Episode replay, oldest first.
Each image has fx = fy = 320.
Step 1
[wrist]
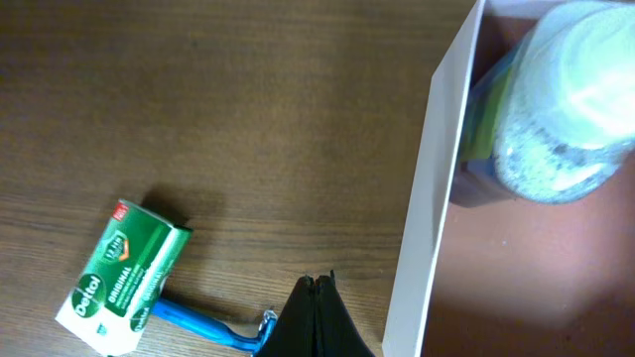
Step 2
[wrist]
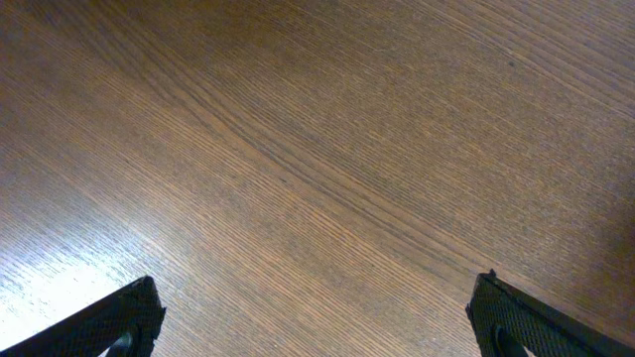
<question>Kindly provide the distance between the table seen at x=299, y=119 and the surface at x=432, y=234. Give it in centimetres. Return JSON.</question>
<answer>{"value_cm": 13.3}</answer>
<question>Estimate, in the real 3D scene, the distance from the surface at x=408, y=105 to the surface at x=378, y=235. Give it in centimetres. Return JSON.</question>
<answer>{"value_cm": 10.2}</answer>
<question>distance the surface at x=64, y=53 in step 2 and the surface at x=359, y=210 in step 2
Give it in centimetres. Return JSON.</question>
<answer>{"value_cm": 29.4}</answer>
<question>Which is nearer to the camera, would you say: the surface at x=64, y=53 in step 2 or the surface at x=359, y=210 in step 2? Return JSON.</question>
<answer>{"value": "surface at x=359, y=210 in step 2"}</answer>
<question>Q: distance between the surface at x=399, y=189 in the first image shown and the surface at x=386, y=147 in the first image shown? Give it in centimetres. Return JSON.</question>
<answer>{"value_cm": 3.1}</answer>
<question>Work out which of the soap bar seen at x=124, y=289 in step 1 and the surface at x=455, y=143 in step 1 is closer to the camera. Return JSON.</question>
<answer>{"value": "surface at x=455, y=143 in step 1"}</answer>
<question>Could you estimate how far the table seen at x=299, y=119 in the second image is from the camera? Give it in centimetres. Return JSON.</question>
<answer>{"value_cm": 25.5}</answer>
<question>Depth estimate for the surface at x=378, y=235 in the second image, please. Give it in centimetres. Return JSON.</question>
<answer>{"value_cm": 23.8}</answer>
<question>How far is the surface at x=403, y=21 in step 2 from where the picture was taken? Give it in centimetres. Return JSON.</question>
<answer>{"value_cm": 25.7}</answer>
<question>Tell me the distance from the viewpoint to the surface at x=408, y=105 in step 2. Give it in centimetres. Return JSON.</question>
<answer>{"value_cm": 24.8}</answer>
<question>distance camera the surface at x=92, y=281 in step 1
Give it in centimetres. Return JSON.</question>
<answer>{"value_cm": 20.6}</answer>
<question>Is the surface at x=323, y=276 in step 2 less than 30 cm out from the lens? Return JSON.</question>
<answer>{"value": true}</answer>
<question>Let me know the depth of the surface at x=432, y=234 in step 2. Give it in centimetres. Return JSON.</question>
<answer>{"value_cm": 23.4}</answer>
